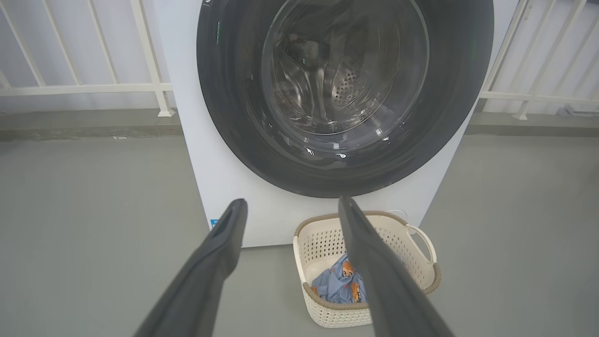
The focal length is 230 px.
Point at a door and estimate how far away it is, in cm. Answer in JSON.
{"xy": [224, 94], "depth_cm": 36.2}
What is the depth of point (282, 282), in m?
0.548
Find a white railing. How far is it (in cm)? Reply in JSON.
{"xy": [84, 88], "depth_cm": 97.7}
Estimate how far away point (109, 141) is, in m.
1.075
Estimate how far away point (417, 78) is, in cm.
41.6
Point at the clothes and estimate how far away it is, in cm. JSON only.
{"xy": [339, 283], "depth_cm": 48.2}
